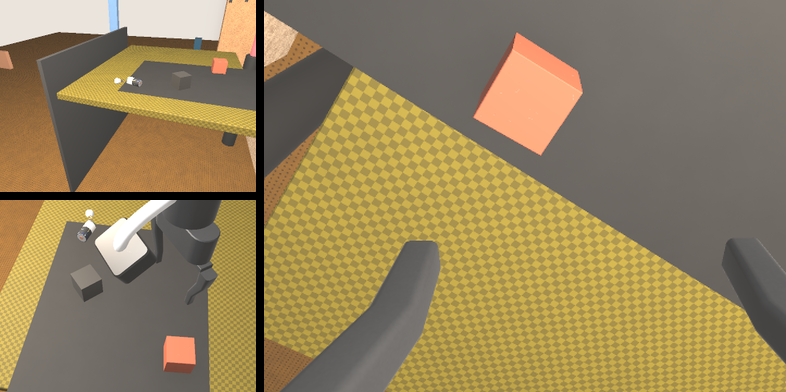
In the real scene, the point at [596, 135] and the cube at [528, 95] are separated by 10.3 centimetres, point to point.
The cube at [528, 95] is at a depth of 36.9 centimetres.
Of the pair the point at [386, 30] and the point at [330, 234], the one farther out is the point at [330, 234].
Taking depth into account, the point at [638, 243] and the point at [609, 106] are 15.4 centimetres apart.
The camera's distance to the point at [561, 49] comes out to 41.1 centimetres.
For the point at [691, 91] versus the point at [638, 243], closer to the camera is the point at [691, 91].
